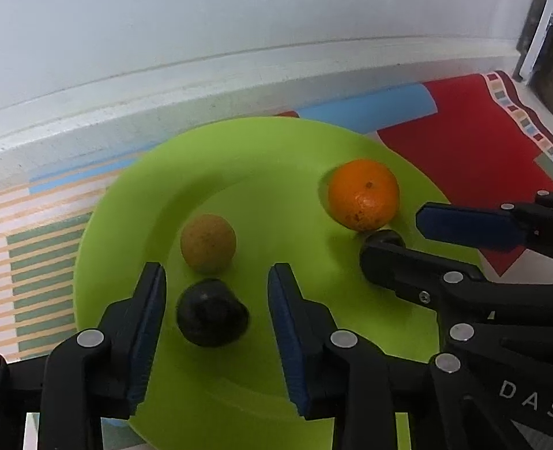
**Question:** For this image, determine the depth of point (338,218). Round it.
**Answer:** 0.20 meters

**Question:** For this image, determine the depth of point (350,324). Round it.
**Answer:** 0.17 meters

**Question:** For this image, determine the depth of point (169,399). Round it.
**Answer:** 0.13 meters

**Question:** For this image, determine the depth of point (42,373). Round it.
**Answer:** 0.06 meters

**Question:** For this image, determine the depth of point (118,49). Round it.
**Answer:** 0.17 meters

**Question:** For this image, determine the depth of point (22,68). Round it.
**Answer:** 0.14 meters

